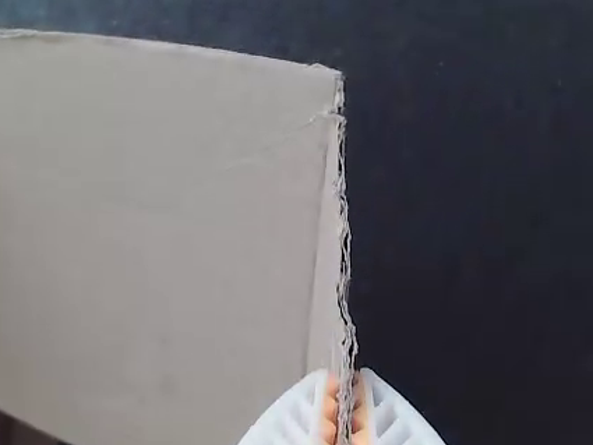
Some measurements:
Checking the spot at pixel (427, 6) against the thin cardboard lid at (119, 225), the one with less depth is the thin cardboard lid at (119, 225).
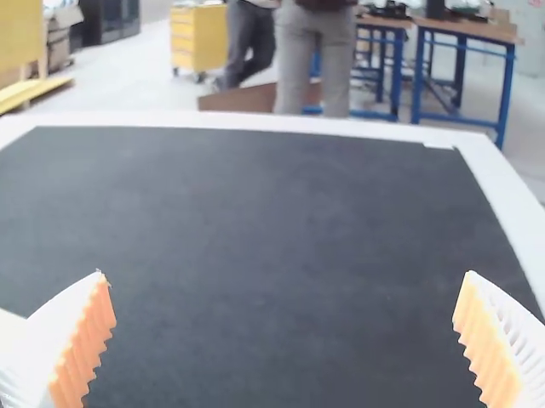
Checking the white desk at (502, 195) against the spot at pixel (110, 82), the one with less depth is the white desk at (502, 195).
